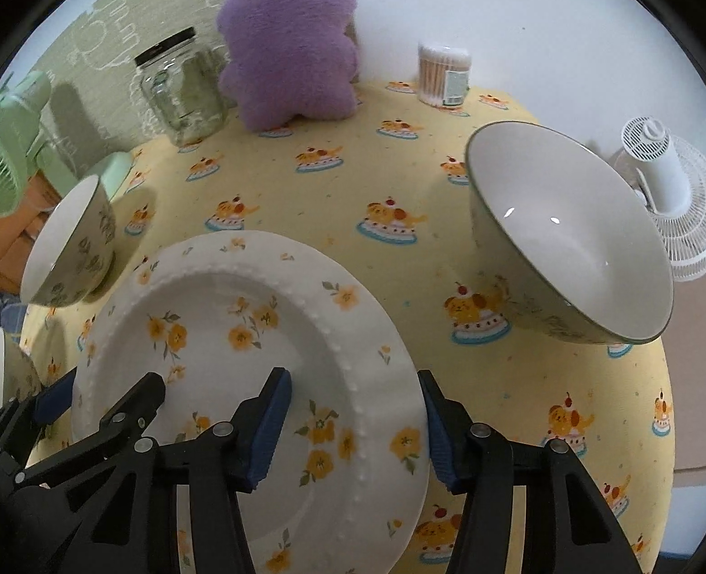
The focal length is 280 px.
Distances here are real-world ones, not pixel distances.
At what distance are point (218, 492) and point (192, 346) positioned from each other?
0.103 meters

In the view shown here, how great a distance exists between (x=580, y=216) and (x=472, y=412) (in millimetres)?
129

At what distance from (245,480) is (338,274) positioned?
0.088m

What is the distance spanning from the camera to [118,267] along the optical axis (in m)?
0.180

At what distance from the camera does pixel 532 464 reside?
0.189 ft

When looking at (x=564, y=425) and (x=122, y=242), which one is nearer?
(x=564, y=425)

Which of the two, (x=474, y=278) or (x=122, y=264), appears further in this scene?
(x=122, y=264)

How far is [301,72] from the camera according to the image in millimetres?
186

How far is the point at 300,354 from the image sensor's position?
118mm

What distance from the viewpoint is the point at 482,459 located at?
0.060 meters

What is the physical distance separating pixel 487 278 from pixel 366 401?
0.103m

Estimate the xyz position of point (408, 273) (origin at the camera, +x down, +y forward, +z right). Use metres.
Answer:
(-0.008, 0.154, 0.031)

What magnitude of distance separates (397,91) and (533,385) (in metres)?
0.320

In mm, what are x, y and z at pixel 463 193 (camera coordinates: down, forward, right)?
(-67, 180, 78)

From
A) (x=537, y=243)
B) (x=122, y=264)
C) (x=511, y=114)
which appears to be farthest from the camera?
(x=511, y=114)

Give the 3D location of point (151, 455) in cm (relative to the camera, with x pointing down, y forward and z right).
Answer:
(4.8, 5.4, -5.9)

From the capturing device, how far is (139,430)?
86mm

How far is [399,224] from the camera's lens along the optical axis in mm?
170

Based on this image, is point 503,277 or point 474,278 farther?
point 474,278

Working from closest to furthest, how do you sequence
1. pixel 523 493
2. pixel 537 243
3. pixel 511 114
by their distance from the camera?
pixel 523 493 → pixel 537 243 → pixel 511 114

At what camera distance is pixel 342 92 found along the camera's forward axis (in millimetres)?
213

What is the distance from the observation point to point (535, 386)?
118mm

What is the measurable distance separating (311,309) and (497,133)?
0.407 feet
